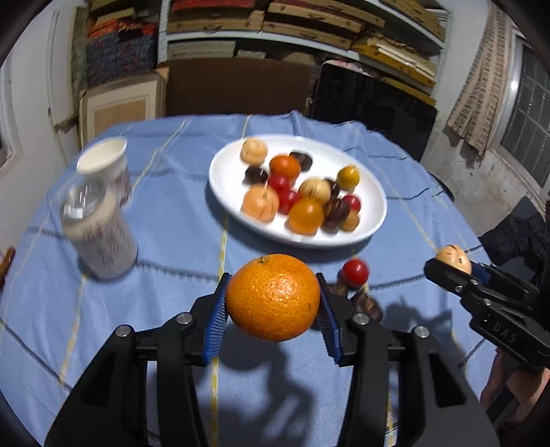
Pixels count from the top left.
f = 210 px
what is distance between the orange near (273, 296) and the blue tablecloth near (178, 223)
In cm, please. Digits only.
18.8
Depth to the orange near (273, 296), please. In cm, please. Digits only.
8.9
Give me the range from the camera to the surface at (247, 201). In cm, please. Digits only.
23.0
If I'm looking through this camera, how far away is the surface at (286, 231) (cm)? Digits only.
24.1
Depth estimate for the surface at (316, 331), please. In cm, please. Digits only.
17.4
Camera distance of the blue tablecloth near (178, 223) (cm)? Digits only.
23.6
What's the range from the camera to the surface at (165, 232) (cm)? Digits only.
22.4
From this vantage point, how far off is the surface at (257, 372) (cm)? Digits only.
14.3
